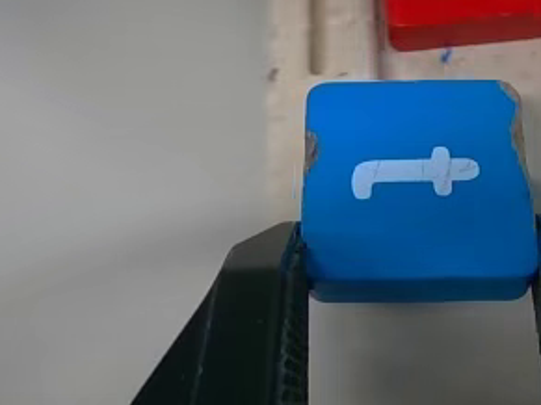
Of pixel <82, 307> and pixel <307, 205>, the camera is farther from pixel <82, 307>.
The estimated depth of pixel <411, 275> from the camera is 0.09 metres.
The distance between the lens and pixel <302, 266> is 0.09 metres.
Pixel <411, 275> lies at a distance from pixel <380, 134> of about 0.02 metres.
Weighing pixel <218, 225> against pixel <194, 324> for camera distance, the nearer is pixel <194, 324>.
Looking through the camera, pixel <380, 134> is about 0.10 metres away.
